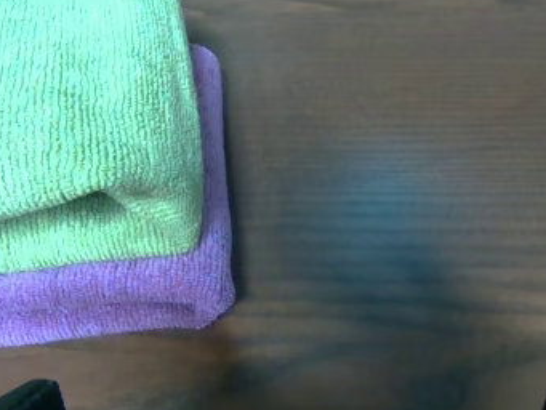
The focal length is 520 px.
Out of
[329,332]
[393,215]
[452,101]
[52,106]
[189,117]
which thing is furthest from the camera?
[452,101]

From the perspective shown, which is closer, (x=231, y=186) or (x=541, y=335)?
(x=541, y=335)

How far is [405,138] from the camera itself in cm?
23.2

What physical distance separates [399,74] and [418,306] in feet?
0.392

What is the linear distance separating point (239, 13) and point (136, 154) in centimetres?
16.9

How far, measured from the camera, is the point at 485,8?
27.6cm

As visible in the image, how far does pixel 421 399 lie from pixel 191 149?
0.112m

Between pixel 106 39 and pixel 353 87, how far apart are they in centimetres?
12.5

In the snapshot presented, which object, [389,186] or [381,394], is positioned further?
[389,186]

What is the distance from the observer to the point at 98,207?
0.156 m

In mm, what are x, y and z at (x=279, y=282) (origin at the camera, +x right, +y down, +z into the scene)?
(3, 30, 199)

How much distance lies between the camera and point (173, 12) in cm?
18.4

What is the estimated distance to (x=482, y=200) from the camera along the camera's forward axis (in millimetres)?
213

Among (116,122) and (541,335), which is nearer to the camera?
(116,122)

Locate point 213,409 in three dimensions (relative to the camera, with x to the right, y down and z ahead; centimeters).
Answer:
(-2.0, 6.9, 17.5)

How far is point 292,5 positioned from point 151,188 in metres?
0.181

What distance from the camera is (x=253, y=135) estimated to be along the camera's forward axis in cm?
23.8

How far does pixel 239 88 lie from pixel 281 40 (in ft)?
0.127

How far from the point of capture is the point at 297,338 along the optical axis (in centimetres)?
18.7

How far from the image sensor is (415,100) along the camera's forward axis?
0.800 ft

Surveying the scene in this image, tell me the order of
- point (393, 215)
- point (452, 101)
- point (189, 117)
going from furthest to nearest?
point (452, 101)
point (393, 215)
point (189, 117)

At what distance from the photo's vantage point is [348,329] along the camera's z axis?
0.615 feet

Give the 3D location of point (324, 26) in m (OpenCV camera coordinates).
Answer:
(0.027, -0.094, 0.274)
